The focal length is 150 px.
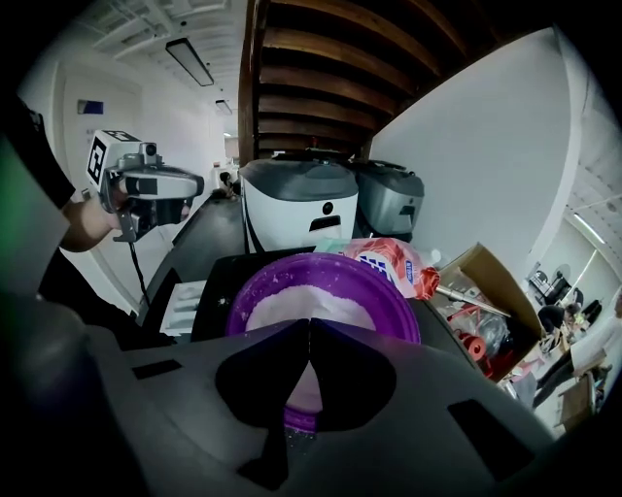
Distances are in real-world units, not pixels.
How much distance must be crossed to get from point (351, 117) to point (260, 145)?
98.9cm

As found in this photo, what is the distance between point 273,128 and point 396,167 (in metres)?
1.179

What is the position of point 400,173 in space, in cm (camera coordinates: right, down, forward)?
(58.6, -48.1, 79.0)

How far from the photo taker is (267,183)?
19.19 inches

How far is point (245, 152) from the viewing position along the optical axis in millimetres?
1281

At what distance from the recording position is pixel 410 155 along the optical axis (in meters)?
1.007

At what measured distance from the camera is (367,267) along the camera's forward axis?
17.0cm

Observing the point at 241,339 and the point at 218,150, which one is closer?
the point at 241,339

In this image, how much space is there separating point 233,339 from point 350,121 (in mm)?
1725

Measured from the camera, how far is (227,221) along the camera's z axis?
2.444 m

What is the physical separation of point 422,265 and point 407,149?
4.576 ft

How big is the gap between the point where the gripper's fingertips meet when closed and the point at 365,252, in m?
0.202

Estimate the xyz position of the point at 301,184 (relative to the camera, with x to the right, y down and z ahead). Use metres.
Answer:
(-0.027, -0.222, 0.489)

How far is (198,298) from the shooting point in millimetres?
336

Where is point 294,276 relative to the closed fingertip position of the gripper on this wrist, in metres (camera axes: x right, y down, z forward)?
(-0.011, -0.018, 0.073)

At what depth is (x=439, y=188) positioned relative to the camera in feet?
2.811

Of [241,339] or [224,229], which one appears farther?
[224,229]

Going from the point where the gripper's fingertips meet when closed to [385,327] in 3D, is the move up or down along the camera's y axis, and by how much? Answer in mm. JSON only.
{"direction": "down", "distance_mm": 39}

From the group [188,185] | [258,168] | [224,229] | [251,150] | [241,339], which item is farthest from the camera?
[224,229]

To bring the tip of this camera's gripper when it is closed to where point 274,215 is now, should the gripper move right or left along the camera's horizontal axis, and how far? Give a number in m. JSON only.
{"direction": "left", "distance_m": 0.123}

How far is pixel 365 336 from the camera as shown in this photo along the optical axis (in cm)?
6.8

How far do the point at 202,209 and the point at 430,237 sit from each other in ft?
13.112

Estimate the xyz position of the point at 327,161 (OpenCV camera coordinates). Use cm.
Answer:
(6.7, -32.8, 50.5)

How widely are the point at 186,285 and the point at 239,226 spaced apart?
215.5cm

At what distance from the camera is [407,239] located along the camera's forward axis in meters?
1.099

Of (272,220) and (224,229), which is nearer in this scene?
(272,220)

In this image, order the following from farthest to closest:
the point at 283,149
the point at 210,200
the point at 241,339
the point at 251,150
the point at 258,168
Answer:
1. the point at 210,200
2. the point at 283,149
3. the point at 251,150
4. the point at 258,168
5. the point at 241,339
